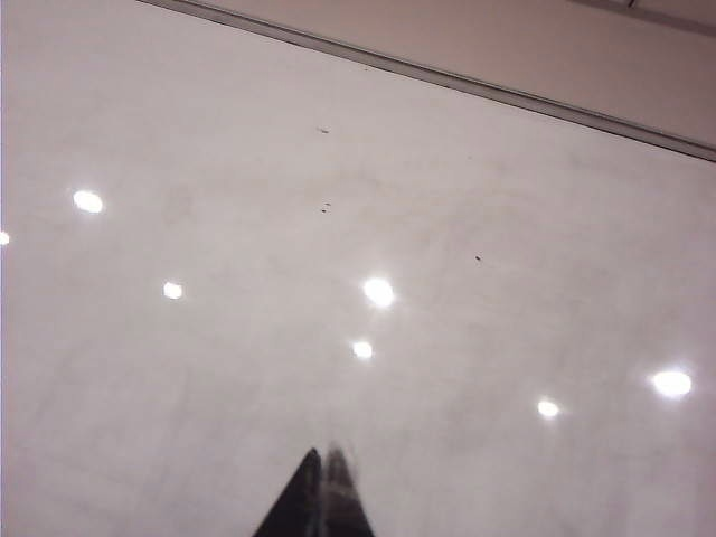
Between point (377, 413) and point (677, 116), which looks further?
point (677, 116)

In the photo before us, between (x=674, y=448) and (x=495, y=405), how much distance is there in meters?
0.128

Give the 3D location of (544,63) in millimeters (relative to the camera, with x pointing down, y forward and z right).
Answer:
(-192, 481, 169)

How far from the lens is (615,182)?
0.440 metres

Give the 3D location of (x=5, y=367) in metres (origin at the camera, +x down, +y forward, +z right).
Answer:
(0.072, 0.363, -0.256)

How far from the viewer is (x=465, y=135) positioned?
0.453 metres

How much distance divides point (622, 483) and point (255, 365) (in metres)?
0.269

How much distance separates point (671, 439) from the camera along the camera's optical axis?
0.362m

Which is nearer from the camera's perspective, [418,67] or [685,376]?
[685,376]

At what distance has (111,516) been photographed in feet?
1.097

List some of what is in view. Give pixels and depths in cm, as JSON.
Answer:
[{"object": "whiteboard", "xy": [225, 370], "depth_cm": 36.9}]

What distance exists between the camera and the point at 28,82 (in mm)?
451

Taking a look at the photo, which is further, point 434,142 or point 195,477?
point 434,142

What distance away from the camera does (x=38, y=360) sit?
1.199 ft

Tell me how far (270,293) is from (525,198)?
0.227 m

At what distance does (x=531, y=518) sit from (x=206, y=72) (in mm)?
447

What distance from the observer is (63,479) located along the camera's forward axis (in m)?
0.340

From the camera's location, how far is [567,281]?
405mm
